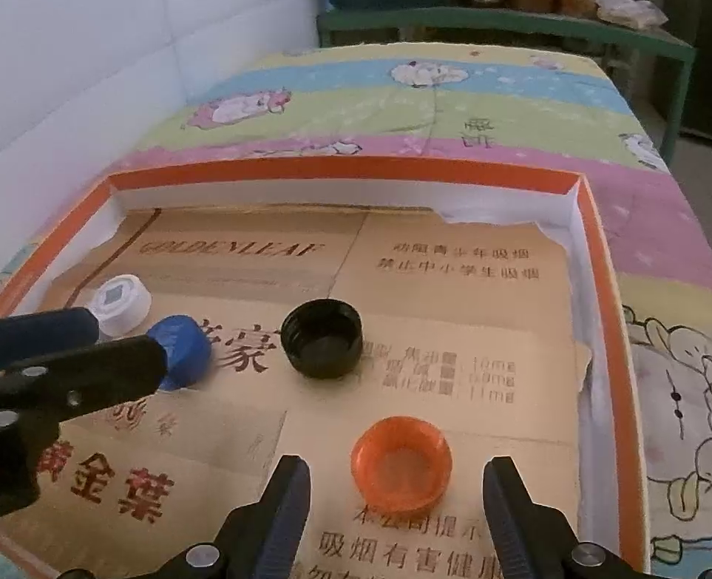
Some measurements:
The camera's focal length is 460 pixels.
Q1. Which sits in front relative to the camera, point (524,18) or point (605,525)? Reply in plain English.
A1. Point (605,525) is nearer.

Q2. Which one is more distant from the lens: point (197,275) or point (651,4)? Reply in plain English.
A2. I think point (651,4).

Q3. Less than 200 millimetres between the lens and point (598,289)? Return a boolean.
A3. True

Q4. So how far is point (477,234) from point (605,525)? Reply in plain English.
A4. My estimate is 152 millimetres.

Q5. Estimate the distance between the camera and point (574,49). Reply in plain English.
A5. It's 1382 millimetres away.

Q6. How far is point (651,4) to point (197,275)? Reply in plain English.
A6. About 1066 millimetres.

Q7. Point (477,234) is how far from the camera? Reply in plain English.
A7. Close to 222 millimetres.

Q8. Straight-line distance, point (524,18) to point (598,289)? Reply in plain English.
A8. roughly 855 millimetres

